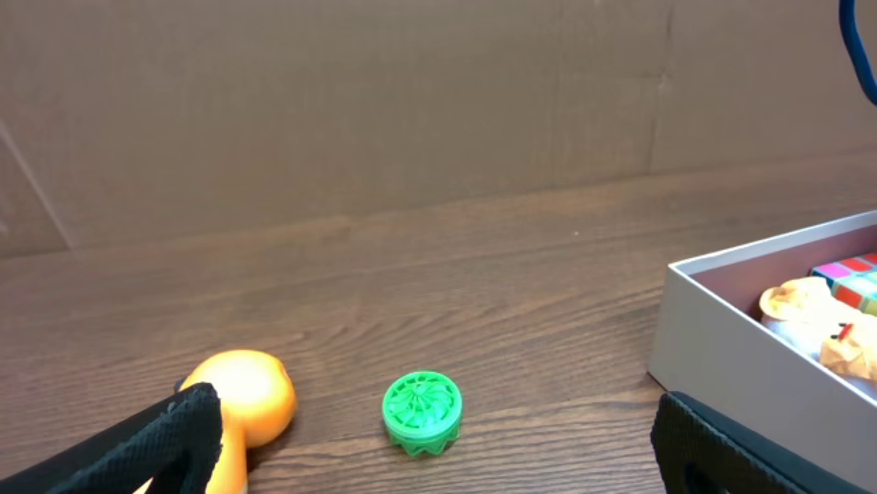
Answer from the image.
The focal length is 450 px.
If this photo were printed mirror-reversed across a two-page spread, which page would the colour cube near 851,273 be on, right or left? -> Left
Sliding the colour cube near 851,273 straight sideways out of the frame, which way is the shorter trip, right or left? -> Right
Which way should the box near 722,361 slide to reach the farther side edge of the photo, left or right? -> Left
